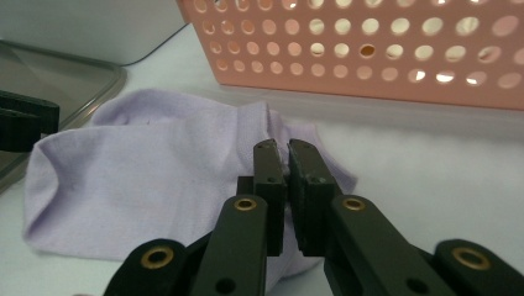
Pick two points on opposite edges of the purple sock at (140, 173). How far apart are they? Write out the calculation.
Actual size ≈ 17.9 cm
Edge pixels: (24, 211), (304, 122)
Size in pixels = sqrt((304 - 24)^2 + (211 - 122)^2) = 294 px
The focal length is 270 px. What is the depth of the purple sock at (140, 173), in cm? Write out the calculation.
Depth = focal length * actual size / size in pixels = 270 * 17.9 / 294 = 16.4 cm
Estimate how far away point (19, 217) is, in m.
0.176
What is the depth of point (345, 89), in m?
0.186
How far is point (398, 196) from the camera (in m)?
0.137
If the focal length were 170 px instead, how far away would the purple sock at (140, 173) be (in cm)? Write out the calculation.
Depth = focal length * actual size / size in pixels = 170 * 17.9 / 294 = 10.4 cm
